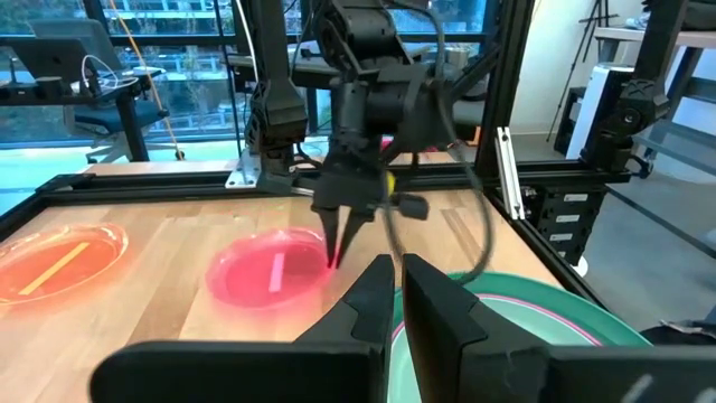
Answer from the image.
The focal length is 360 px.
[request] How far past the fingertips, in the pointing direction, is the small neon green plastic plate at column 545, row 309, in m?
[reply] 0.205 meters from the fingertips.
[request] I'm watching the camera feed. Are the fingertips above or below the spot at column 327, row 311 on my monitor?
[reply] In the image, the fingertips are above the spot at column 327, row 311.
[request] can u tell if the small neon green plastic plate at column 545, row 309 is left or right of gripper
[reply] The answer is right.
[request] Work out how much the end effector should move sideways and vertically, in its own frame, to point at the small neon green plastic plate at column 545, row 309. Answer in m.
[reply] Move the gripper 0.172 meters right and 0.164 meters down.
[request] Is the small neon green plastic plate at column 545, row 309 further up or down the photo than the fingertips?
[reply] In the photo, the small neon green plastic plate at column 545, row 309 appears further down.
